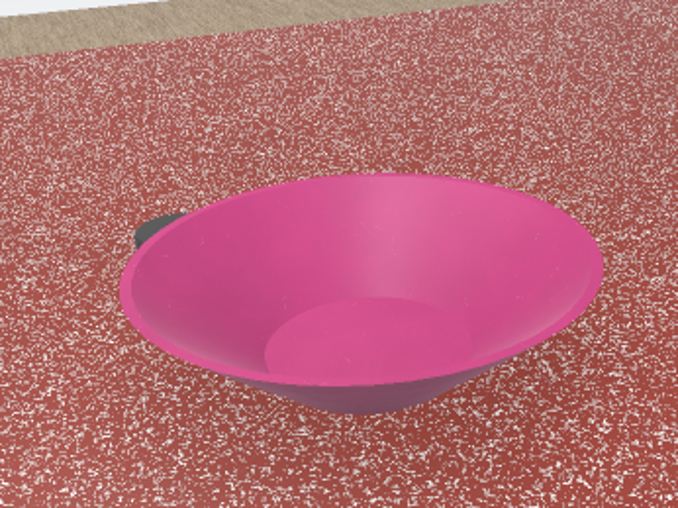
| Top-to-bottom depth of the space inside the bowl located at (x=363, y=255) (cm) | 3.2 |
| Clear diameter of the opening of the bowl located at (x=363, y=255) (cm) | 13.9 |
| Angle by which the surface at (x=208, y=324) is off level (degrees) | 42 |
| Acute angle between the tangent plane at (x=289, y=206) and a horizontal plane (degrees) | 43 |
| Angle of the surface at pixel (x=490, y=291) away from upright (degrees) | 48 |
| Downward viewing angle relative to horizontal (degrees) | 25 |
